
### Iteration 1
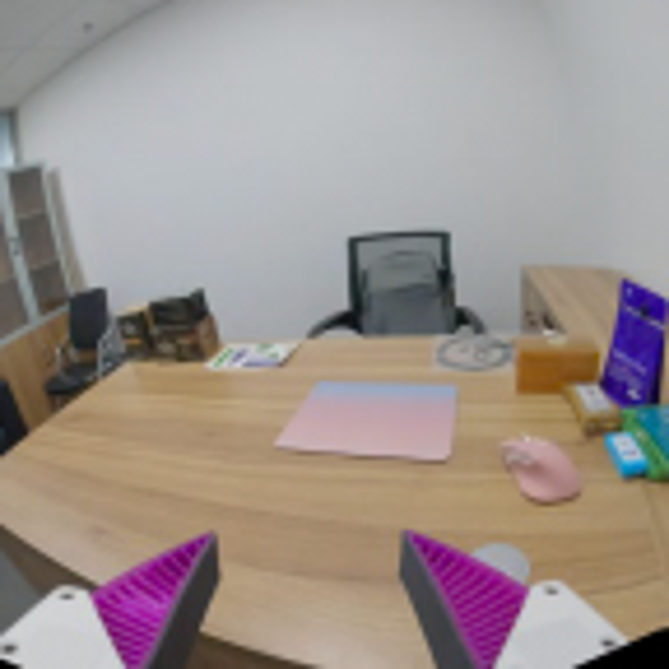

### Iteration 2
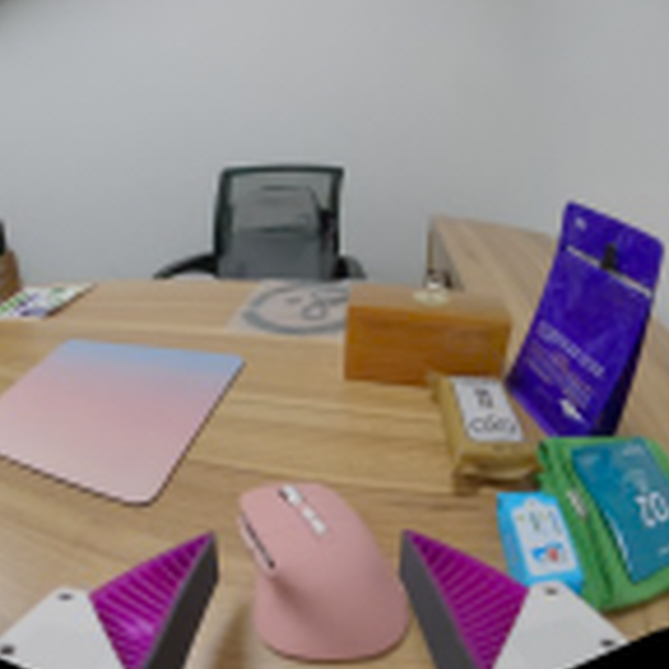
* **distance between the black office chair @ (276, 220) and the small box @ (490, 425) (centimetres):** 102.3
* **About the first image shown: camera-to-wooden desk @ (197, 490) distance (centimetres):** 50.5
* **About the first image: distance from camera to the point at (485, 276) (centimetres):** 188.9
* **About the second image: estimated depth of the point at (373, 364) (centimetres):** 37.7
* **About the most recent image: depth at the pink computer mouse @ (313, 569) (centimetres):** 16.8
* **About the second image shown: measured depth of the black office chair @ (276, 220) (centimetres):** 117.2
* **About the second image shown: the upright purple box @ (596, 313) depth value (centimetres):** 28.1
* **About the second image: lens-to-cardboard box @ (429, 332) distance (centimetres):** 35.6
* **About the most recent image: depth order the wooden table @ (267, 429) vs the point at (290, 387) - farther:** point at (290, 387)
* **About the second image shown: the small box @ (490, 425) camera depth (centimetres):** 27.5
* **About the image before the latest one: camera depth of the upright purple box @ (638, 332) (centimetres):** 50.3
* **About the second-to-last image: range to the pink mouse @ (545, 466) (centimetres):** 40.8
